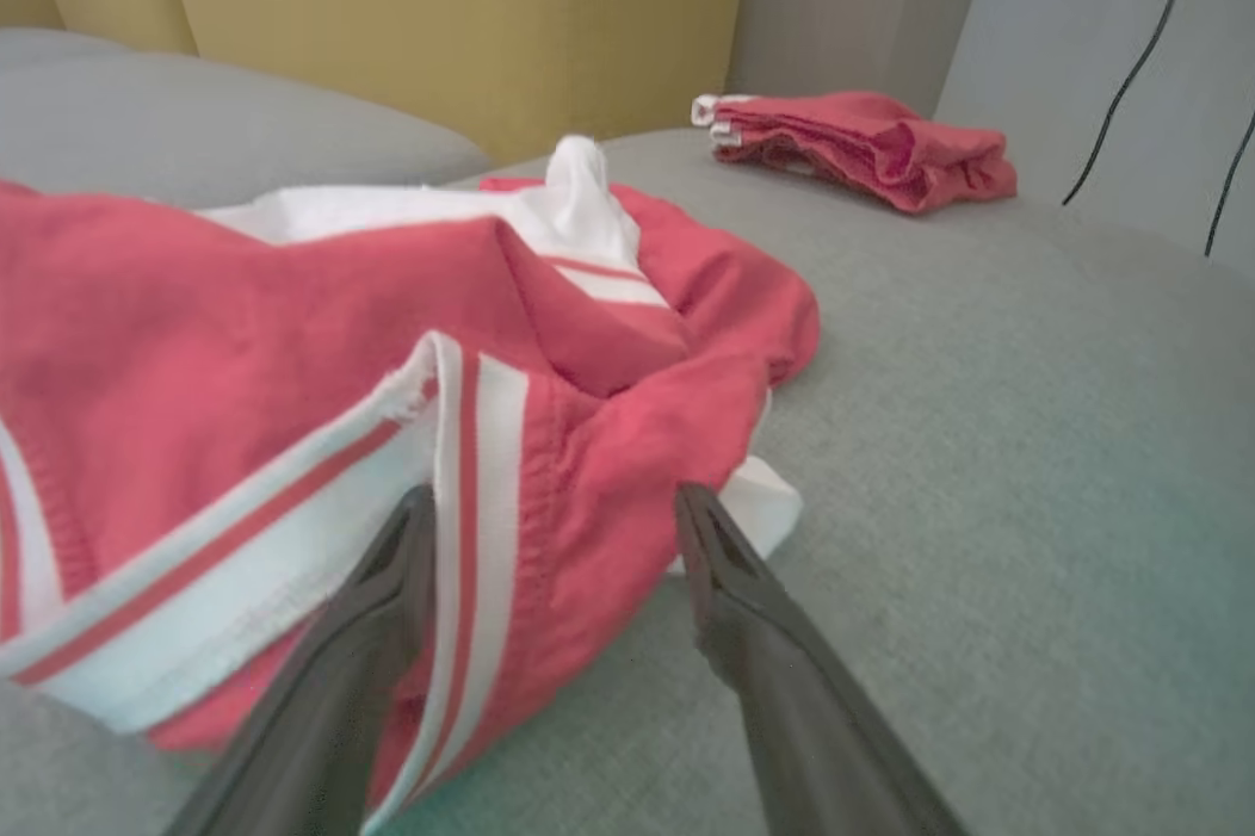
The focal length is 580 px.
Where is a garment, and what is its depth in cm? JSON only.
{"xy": [849, 138], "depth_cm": 32.0}
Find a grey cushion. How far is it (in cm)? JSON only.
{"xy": [192, 132], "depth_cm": 52.2}
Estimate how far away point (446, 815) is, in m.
0.104
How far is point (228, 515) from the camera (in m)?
0.090
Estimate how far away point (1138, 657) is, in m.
0.140
